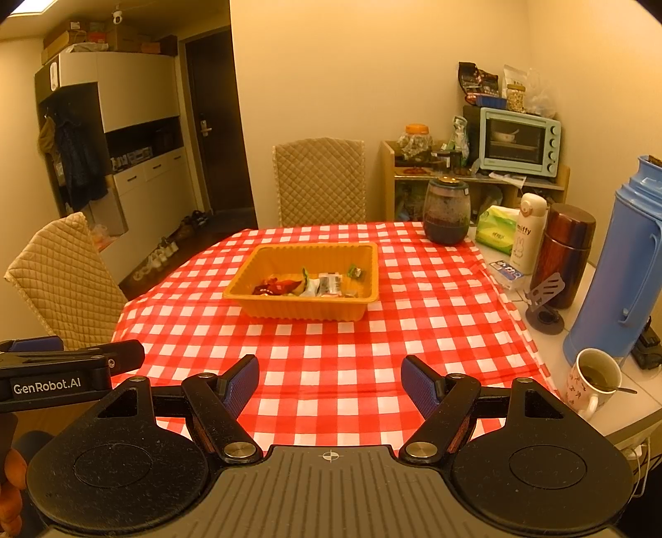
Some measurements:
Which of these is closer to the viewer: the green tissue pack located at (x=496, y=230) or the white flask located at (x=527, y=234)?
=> white flask
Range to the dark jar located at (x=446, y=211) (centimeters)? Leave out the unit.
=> 72.2
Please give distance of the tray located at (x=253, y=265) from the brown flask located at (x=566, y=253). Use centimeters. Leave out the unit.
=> 64.5
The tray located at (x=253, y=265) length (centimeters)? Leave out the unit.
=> 27.9
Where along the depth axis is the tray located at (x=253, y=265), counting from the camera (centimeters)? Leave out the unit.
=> 64.4
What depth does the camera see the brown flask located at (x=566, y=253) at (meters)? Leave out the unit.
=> 0.467
